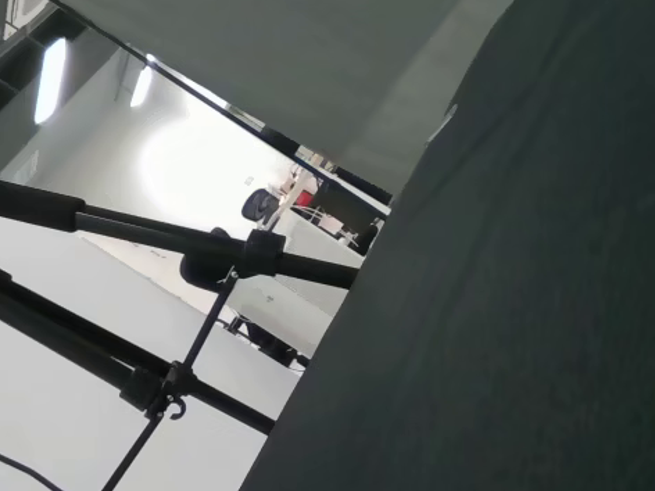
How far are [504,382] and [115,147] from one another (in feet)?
23.848

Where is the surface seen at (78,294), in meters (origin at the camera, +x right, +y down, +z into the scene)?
(-0.696, 0.138, 2.354)

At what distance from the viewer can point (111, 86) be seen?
23.799ft

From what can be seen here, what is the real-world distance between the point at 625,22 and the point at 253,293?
94.41 inches

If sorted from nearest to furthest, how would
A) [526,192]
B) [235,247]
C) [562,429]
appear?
[562,429], [526,192], [235,247]

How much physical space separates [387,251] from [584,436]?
0.397 meters

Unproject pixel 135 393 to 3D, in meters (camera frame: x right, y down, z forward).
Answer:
(-0.174, 0.134, 0.764)

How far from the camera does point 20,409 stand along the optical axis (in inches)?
82.43

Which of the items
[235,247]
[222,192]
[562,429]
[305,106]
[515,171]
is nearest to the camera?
[562,429]

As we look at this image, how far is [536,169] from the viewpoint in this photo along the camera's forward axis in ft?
1.195

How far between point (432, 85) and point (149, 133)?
550.7 cm

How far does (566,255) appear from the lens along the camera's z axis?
0.270 m

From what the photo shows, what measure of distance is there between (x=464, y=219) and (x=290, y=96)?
6.457 feet

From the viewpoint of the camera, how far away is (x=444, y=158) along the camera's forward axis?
0.612 m

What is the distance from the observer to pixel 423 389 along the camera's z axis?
0.322m

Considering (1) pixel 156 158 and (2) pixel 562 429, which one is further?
(1) pixel 156 158

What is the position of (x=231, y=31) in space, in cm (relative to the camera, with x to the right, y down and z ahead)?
(-25.5, -56.8, 223.4)

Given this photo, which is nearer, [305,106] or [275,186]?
[305,106]

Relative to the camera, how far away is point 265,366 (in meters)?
2.628

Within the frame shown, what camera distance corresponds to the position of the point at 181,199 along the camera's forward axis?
7.253 metres

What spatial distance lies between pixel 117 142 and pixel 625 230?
7291 millimetres

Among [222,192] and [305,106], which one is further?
[222,192]

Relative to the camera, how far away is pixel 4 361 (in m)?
2.144
